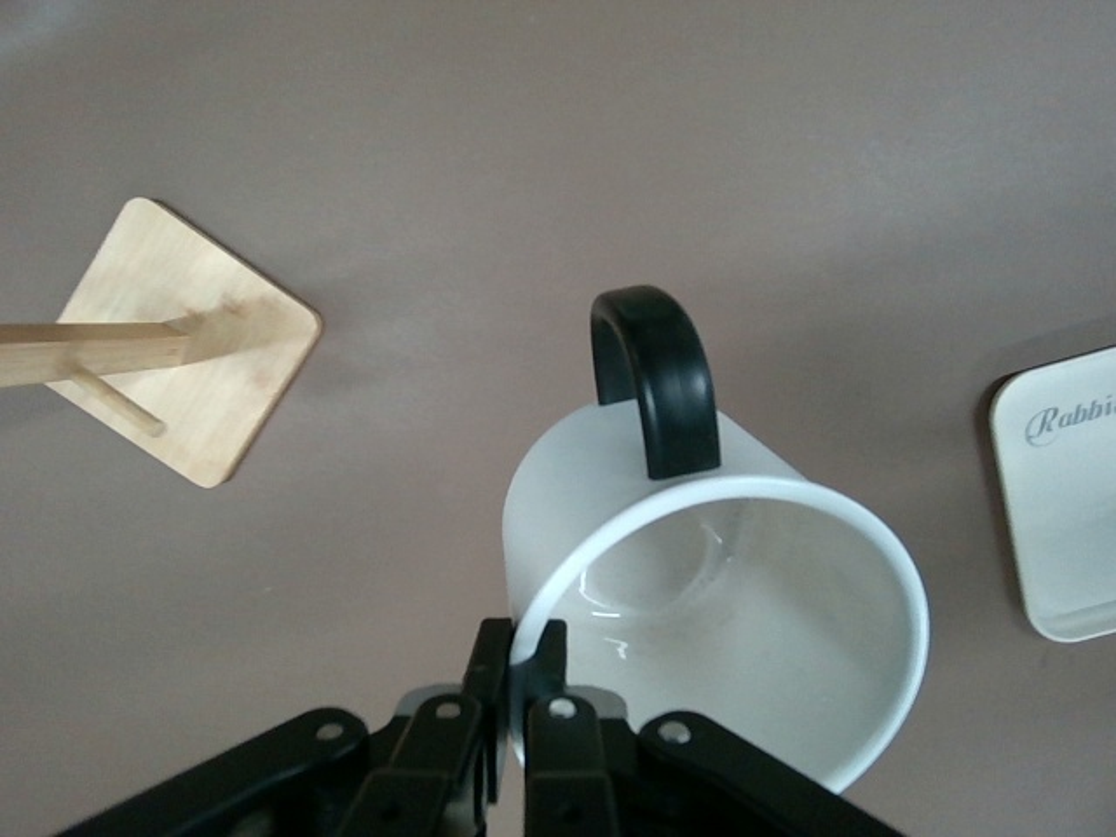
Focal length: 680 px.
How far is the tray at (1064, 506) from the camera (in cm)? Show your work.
Physical size ~ 21.6 cm
Edge pixels: (1051, 363), (1051, 639)
Size in the image = 639 - 363 = 276 px
Distance = focal length * physical size / size in the image = 680 * 21.6 / 276 = 53.2 cm
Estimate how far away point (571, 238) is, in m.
0.492
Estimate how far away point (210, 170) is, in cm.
48.5
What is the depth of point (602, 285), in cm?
49.7
